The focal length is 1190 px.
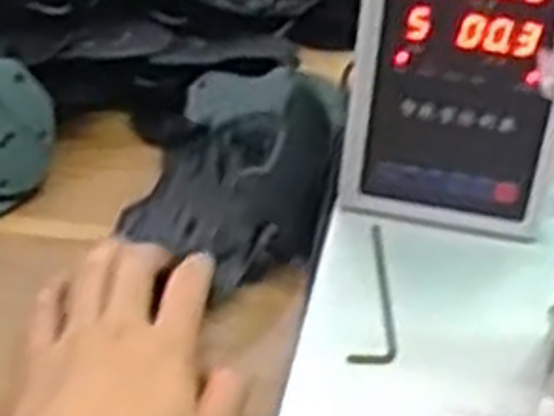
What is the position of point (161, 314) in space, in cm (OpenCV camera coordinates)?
(-5.3, 4.9, 54.7)

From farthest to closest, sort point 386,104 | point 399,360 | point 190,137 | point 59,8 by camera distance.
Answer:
point 59,8 > point 190,137 > point 386,104 > point 399,360

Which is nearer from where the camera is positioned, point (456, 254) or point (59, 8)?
point (456, 254)

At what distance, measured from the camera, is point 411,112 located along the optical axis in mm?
604

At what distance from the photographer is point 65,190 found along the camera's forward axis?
68.1 centimetres

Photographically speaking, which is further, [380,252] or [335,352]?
[380,252]

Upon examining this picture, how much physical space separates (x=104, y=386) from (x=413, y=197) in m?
0.215

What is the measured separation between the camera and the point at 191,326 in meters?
0.553

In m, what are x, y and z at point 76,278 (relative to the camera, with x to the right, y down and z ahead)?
(-0.095, 0.034, 0.567)

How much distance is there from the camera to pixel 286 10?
2.723ft

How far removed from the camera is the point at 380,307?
1.913 feet

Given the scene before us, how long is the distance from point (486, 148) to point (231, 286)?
0.150 metres

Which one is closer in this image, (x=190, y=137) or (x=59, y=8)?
(x=190, y=137)

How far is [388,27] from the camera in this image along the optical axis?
58.6 centimetres

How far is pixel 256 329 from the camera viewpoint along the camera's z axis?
619 mm

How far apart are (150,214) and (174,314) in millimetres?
107

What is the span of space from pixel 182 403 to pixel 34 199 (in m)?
0.212

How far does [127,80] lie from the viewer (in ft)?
2.434

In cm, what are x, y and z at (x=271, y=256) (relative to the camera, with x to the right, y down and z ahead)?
(-0.3, 2.6, 62.9)

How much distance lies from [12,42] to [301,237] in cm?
21.6

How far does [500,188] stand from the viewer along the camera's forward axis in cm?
62.1

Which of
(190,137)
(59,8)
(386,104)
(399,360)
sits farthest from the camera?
(59,8)

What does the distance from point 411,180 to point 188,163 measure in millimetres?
125
